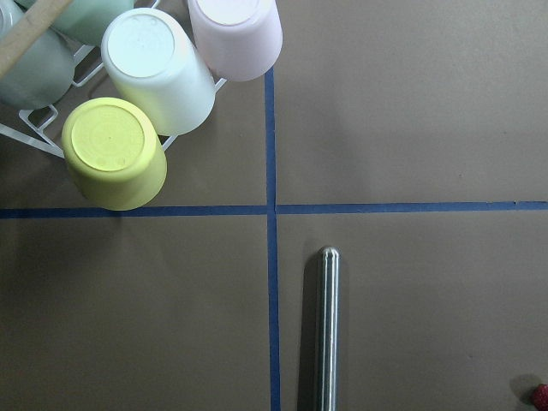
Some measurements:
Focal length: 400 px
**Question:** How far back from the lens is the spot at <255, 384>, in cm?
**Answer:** 40.3 centimetres

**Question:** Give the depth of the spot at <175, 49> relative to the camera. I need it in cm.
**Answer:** 26.0 centimetres

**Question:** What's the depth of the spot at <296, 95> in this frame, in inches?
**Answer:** 16.7 inches

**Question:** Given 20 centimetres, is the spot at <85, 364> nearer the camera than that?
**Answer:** No

